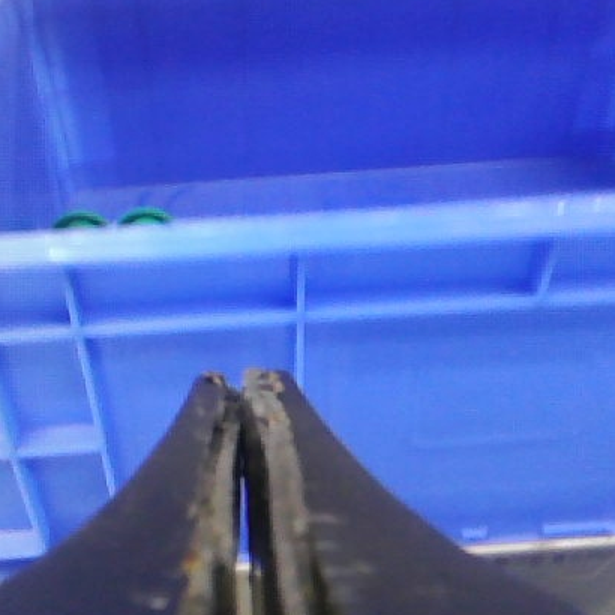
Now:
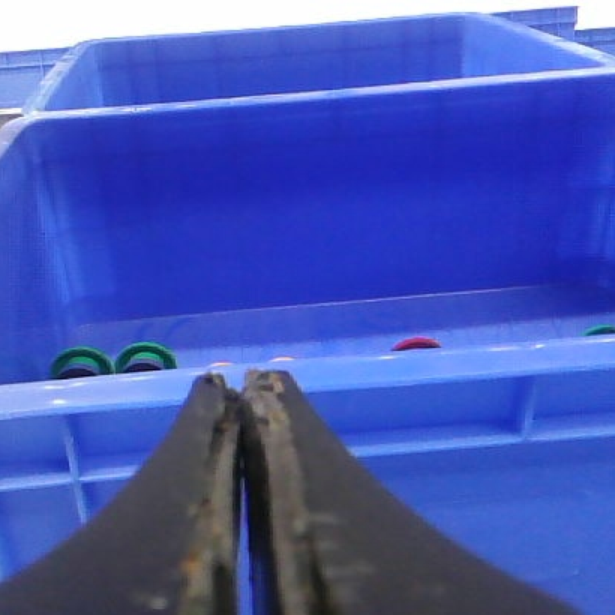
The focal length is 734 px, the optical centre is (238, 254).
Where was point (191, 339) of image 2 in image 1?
[193, 208]
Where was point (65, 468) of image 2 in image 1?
[66, 322]
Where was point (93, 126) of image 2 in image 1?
out of view
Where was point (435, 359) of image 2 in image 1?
[449, 220]
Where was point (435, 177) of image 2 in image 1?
[453, 42]
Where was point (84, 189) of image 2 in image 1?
[81, 47]
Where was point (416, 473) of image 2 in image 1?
[422, 335]
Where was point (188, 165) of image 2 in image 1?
[191, 23]
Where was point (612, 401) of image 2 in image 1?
out of view
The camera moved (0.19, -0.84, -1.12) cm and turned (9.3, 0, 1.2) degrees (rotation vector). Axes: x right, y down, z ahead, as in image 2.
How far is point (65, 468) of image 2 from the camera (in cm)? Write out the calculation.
In image 1: (66, 322)
Lens distortion: small
Corrected for the turn = (66, 322) rotated by (-9.3, 0, -1.2) degrees = (64, 449)
Disparity in y = 449 - 468 = -19 px
Pixels from centre = 449 - 254 = 195 px
Depth = (focal length * move down - pixels from centre * move ahead) / disparity = (734 * (-0.84) - 195 * (-1.12)) / (-19) = (-616.56 - (-218.4)) / (-19) = -398.16 / (-19) = 21.0 cm
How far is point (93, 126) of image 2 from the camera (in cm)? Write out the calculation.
In image 1: out of view, so can't triangulate
Estimated depth ~ 48.4 cm
